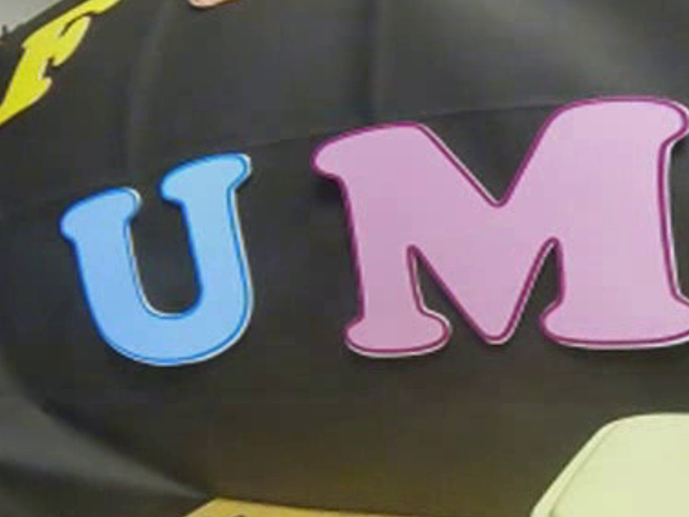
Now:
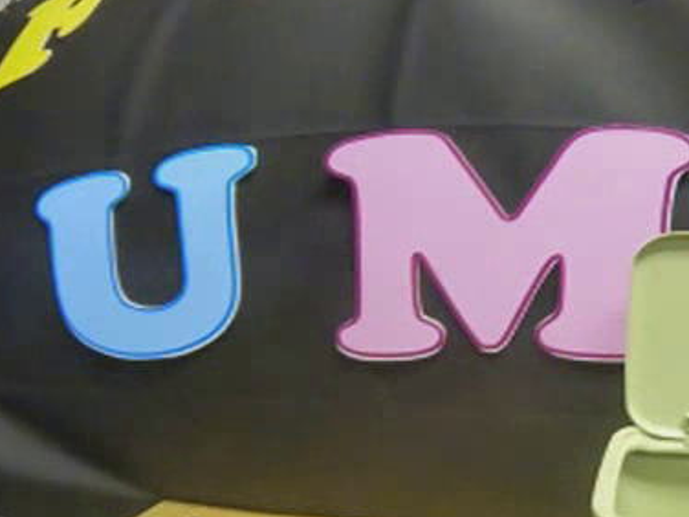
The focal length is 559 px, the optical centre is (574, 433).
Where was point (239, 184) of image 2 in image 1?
[238, 191]
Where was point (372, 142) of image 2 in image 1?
[355, 139]
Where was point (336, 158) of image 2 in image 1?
[323, 158]
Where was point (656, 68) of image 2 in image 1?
[632, 38]
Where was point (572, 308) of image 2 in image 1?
[574, 294]
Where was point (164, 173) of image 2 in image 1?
[169, 186]
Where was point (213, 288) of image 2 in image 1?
[227, 293]
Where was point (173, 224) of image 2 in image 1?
[183, 234]
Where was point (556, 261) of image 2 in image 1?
[551, 245]
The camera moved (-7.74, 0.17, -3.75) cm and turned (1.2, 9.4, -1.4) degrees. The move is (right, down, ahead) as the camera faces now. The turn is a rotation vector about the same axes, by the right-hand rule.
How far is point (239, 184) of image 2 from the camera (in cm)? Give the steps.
In image 1: (238, 191)
Lens distortion: too large to triangulate
Depth ≈ 45.0 cm
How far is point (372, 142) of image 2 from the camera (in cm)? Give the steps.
In image 1: (355, 139)
Lens distortion: too large to triangulate
Depth ≈ 44.4 cm
